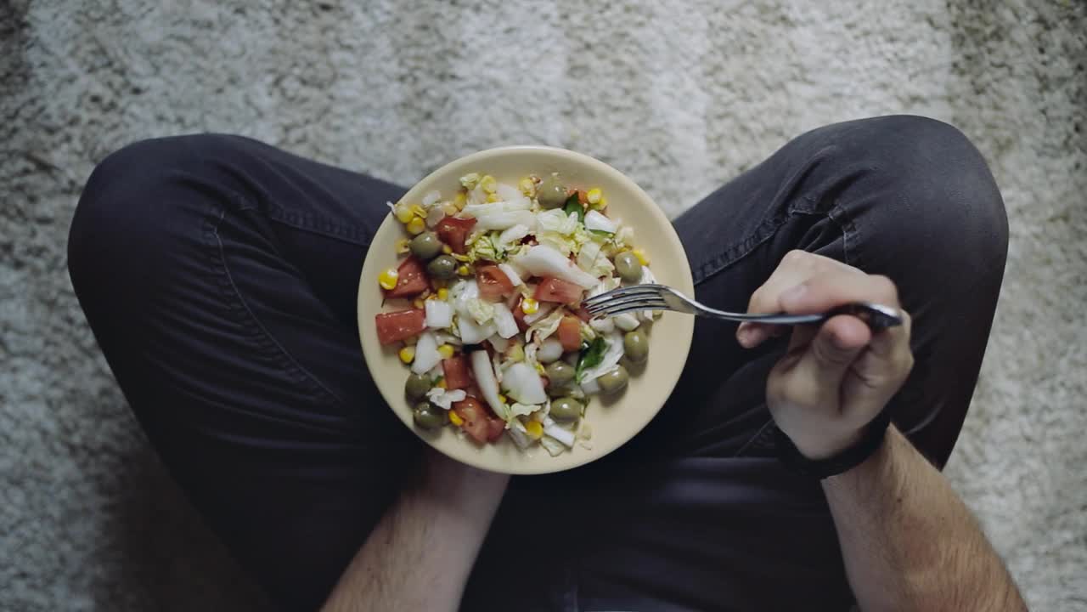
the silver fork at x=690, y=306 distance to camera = 0.67 m
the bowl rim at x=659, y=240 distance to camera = 0.73 m
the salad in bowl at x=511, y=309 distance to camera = 0.73 m
